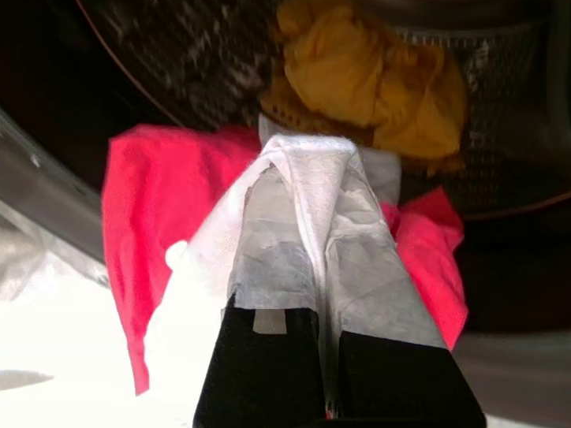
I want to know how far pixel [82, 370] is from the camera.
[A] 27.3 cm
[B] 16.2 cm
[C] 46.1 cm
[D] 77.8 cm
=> [D] 77.8 cm
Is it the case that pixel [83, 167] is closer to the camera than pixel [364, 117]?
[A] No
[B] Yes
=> [B] Yes
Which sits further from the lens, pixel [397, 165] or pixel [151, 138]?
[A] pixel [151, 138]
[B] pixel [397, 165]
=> [B] pixel [397, 165]
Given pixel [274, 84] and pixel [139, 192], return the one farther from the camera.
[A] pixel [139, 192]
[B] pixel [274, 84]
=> [B] pixel [274, 84]
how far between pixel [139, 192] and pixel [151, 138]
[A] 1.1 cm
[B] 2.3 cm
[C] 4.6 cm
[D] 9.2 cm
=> [C] 4.6 cm
